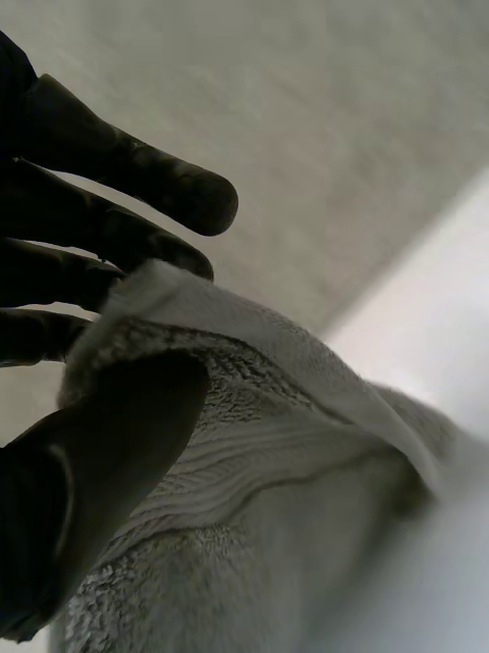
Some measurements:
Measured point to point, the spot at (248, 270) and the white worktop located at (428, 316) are 29.1 cm apart.
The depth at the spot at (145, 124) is 58.7 cm.
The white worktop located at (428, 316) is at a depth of 57.1 cm.
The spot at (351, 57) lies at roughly 55.4 cm from the camera.
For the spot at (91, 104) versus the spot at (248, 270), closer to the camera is the spot at (91, 104).
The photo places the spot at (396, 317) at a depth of 62.4 cm.
